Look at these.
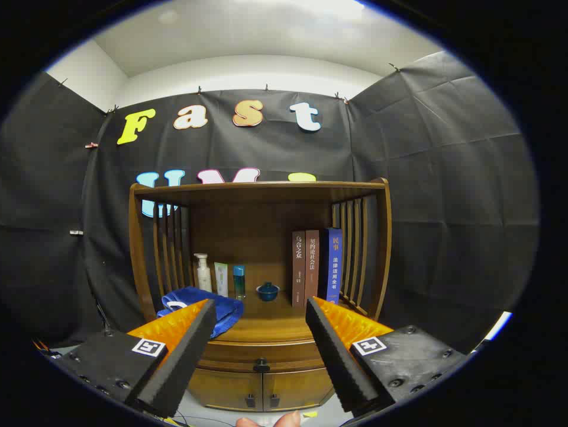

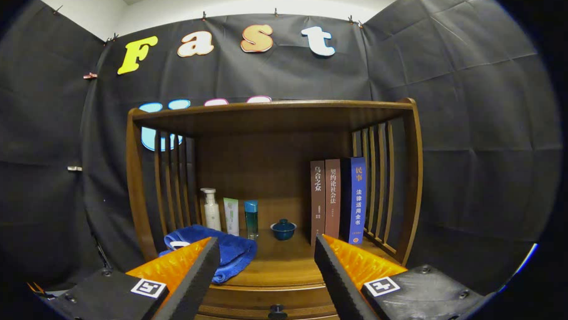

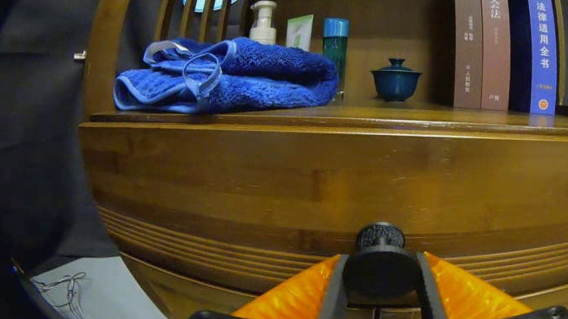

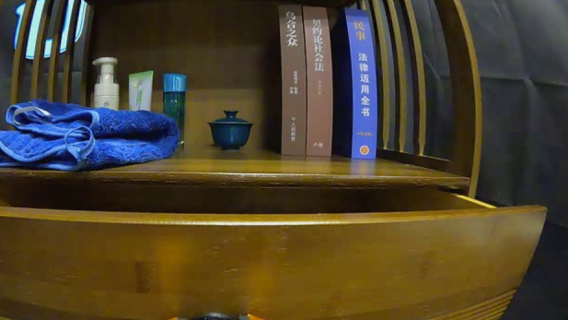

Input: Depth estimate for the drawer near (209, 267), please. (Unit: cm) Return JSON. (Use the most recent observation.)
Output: {"estimate_cm": 12.7}
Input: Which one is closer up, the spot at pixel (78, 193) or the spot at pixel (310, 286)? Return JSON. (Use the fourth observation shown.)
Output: {"estimate": "spot at pixel (310, 286)"}
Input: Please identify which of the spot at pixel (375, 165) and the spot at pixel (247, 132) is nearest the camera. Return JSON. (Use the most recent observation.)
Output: {"estimate": "spot at pixel (375, 165)"}
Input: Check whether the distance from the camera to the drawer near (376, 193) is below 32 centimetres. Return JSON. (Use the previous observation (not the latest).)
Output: {"estimate": true}
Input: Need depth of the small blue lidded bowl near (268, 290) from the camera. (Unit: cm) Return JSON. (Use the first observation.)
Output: {"estimate_cm": 56.5}
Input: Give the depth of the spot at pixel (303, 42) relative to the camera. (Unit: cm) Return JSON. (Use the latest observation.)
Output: {"estimate_cm": 41.9}
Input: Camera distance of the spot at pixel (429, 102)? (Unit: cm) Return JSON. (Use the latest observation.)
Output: {"estimate_cm": 84.4}
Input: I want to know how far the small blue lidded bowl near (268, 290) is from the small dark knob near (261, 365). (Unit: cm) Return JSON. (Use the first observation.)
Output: {"estimate_cm": 27.9}
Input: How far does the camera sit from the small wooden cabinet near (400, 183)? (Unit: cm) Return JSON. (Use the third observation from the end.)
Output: {"estimate_cm": 88.4}
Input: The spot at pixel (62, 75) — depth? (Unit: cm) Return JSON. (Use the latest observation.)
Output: {"estimate_cm": 39.4}
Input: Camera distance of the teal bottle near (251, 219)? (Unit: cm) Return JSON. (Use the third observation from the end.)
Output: {"estimate_cm": 56.3}
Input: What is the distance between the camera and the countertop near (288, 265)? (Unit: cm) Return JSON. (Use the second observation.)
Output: {"estimate_cm": 41.3}
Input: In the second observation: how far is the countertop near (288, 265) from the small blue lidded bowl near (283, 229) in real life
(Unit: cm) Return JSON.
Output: {"estimate_cm": 14.7}
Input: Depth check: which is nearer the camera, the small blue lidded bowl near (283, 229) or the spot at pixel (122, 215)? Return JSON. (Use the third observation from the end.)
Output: {"estimate": "small blue lidded bowl near (283, 229)"}
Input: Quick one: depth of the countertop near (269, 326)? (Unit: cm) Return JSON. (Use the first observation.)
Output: {"estimate_cm": 40.8}
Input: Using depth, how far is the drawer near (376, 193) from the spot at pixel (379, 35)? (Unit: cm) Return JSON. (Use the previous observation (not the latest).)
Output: {"estimate_cm": 40.6}
